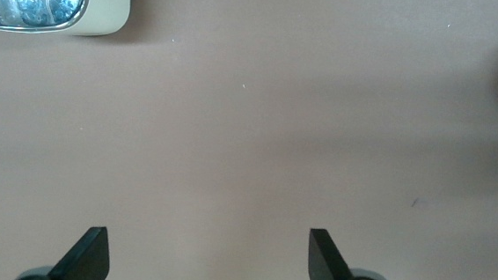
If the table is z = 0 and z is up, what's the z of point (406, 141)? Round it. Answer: 0 cm
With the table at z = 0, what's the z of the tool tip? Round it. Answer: 43 cm
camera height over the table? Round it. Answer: 58 cm
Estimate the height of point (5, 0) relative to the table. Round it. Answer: 17 cm
